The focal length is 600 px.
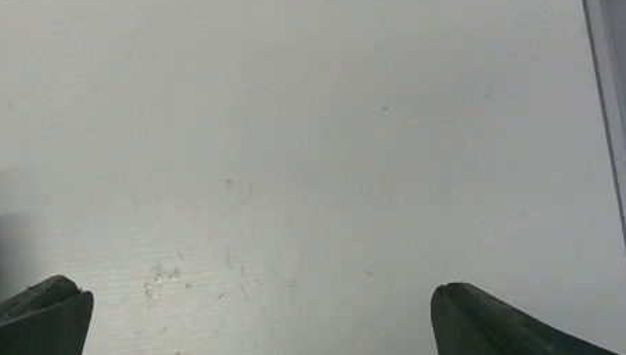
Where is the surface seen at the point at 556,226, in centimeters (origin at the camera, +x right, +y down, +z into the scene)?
(17.1, 3.5, 43.5)

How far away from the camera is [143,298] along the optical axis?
16.48 inches

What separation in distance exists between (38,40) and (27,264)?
17.4 cm

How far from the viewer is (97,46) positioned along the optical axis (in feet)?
1.508

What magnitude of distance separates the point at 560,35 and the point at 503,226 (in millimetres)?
152

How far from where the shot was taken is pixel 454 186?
44.0 cm

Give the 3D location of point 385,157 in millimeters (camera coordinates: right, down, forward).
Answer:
(52, -14, 444)

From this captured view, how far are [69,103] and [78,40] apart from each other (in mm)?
51

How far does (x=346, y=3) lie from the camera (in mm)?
469

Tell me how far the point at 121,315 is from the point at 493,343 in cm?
35.5

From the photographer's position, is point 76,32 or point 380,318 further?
point 76,32

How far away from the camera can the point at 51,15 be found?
46.5 cm

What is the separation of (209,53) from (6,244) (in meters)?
0.208

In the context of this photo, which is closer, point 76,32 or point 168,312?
point 168,312

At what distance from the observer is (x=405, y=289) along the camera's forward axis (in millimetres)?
423

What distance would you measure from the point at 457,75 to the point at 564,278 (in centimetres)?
16.3

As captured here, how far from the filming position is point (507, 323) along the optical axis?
11.0 centimetres

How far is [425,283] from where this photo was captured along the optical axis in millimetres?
424

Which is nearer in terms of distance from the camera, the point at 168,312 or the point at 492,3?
the point at 168,312

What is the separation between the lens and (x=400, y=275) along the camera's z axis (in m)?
0.425

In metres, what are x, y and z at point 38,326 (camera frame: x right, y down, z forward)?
(-0.054, 0.029, 0.114)
